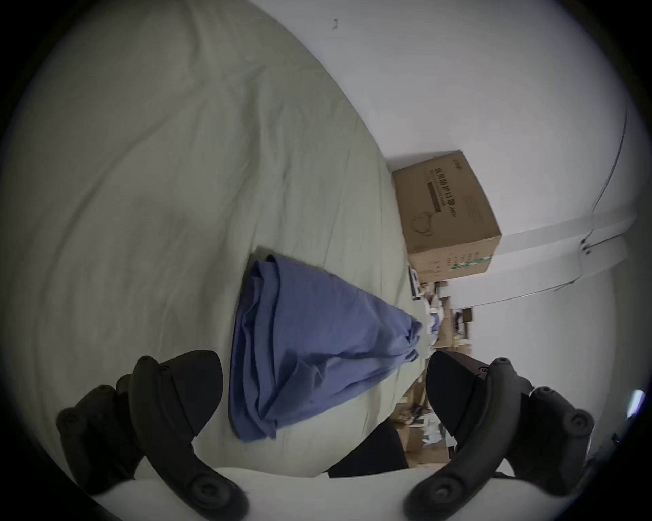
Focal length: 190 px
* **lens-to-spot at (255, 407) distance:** 131 mm
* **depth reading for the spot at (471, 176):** 795 mm
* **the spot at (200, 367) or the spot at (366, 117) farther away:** the spot at (366, 117)
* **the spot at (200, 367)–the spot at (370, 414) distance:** 402 mm
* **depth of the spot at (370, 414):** 314 mm
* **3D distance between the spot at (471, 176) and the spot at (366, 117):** 653 mm
